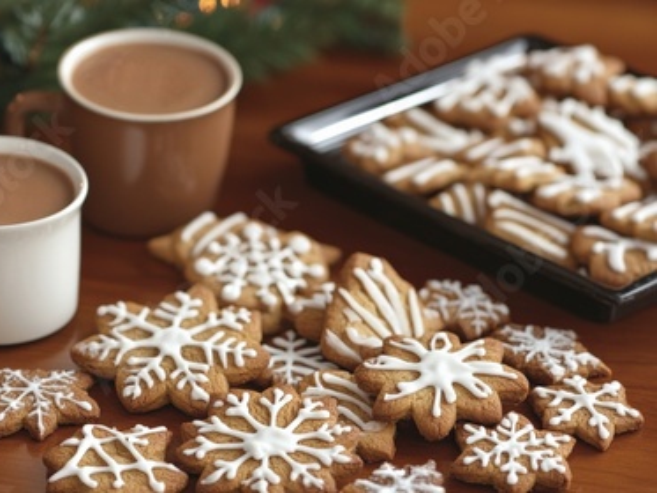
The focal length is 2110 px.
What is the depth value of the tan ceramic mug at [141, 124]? 103.3 cm
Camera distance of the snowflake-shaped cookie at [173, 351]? 96.1 cm
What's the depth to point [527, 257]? 99.9 cm
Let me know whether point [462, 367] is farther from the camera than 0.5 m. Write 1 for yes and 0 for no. 1
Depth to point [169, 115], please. 104.0 cm
